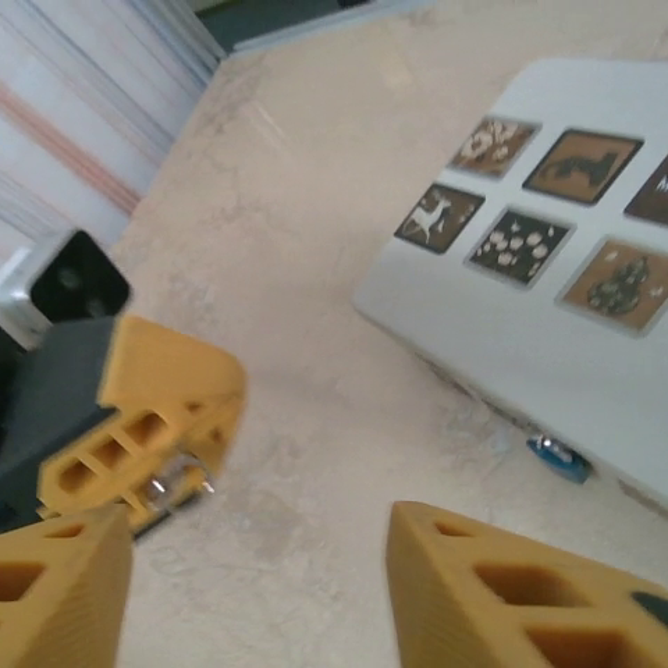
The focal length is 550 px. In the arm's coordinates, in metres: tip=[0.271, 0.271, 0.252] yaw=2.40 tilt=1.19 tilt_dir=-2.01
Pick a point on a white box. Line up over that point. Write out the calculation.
White box: pixel (593, 279)
Where the gripper would land: (566, 652)
Error right in the picture ≈ 0.067 m
Error up in the picture ≈ 0.128 m
Picture right, in the arm's axes = (cos(yaw), sin(yaw)) = (cos(2.40), sin(2.40)) = (-0.737, 0.675)
Picture up, in the arm's axes = (-sin(yaw), cos(yaw)) = (-0.675, -0.737)
Move = error right × picture right + error up × picture up = 0.067 × (-0.737, 0.675) + 0.128 × (-0.675, -0.737) = (-0.136, -0.049) m
Goal = tip + move = (0.271, 0.271) + (-0.136, -0.049) = (0.135, 0.222) m
Distance to move = √((-0.136)² + (-0.049)²) = 0.145 m
Already lined up (within 0.02 m)? 0.145 ≥ 0.02, so no
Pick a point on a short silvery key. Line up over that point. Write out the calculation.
Short silvery key: pixel (178, 482)
Where the gripper would land: (566, 652)
Error right in the picture ≈ -0.055 m
Error up in the picture ≈ 0.030 m
Picture right, in the arm's axes = (cos(yaw), sin(yaw)) = (cos(2.40), sin(2.40)) = (-0.737, 0.675)
Picture up, in the arm's axes = (-sin(yaw), cos(yaw)) = (-0.675, -0.737)
Move = error right × picture right + error up × picture up = -0.055 × (-0.737, 0.675) + 0.030 × (-0.675, -0.737) = (0.020, -0.059) m
Goal = tip + move = (0.271, 0.271) + (0.020, -0.059) = (0.291, 0.212) m
Distance to move = √(0.020² + (-0.059)²) = 0.062 m
Already lined up (within 0.02 m)? 0.062 ≥ 0.02, so no
